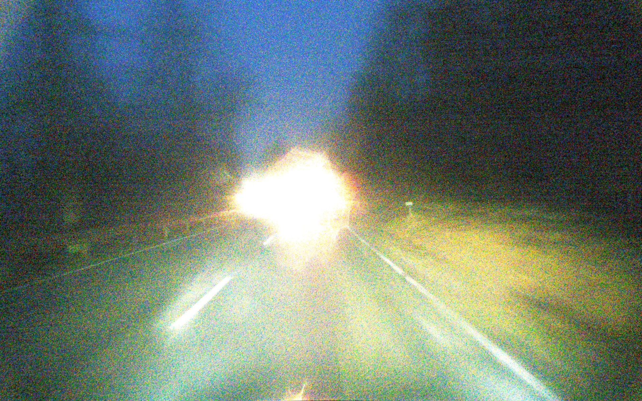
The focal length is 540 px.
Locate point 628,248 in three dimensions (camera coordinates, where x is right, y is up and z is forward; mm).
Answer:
(5125, -831, 9146)

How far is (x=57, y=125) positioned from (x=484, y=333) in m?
18.7

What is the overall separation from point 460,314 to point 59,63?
18.6 m

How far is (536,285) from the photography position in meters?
8.47

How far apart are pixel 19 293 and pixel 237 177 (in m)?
51.3

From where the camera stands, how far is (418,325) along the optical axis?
22.5 ft

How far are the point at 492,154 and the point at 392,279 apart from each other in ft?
52.2

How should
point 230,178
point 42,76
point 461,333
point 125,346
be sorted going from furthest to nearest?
point 230,178 > point 42,76 > point 461,333 > point 125,346

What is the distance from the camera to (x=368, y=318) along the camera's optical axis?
7.19 metres

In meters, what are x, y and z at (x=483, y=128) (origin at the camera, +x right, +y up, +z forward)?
(6.52, 2.71, 22.36)

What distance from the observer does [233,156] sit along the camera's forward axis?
2388 inches

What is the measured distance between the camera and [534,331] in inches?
226

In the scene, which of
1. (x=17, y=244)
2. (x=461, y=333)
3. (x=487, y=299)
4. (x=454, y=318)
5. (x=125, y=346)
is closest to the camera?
(x=125, y=346)

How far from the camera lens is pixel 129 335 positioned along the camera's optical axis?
6.37 m

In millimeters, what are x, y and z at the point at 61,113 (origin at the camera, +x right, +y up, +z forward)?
(-9947, 2988, 20276)

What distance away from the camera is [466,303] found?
769 centimetres

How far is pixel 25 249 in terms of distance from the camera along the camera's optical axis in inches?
444

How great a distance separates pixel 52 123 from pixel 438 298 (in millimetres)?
17353

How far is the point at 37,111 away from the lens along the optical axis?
19.2 m

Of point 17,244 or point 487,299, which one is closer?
point 487,299

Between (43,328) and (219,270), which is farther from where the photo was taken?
(219,270)

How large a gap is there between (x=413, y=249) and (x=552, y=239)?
4558 mm
